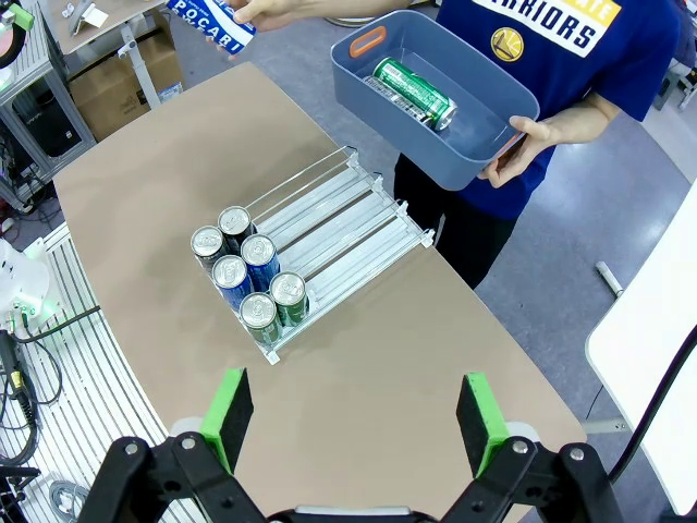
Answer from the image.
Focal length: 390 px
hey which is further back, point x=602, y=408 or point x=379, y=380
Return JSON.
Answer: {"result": "point x=602, y=408"}
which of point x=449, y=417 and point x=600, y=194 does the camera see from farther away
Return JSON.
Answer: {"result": "point x=600, y=194"}
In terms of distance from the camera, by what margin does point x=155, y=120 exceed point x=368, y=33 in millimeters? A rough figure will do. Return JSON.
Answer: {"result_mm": 299}
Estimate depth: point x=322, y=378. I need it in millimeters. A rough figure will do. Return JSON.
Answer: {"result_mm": 640}
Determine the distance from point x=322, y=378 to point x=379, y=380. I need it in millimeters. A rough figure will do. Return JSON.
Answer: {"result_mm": 96}
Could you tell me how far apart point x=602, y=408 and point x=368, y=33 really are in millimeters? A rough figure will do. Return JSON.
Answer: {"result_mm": 1902}
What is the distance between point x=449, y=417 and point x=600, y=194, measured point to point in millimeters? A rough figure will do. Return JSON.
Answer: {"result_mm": 2057}
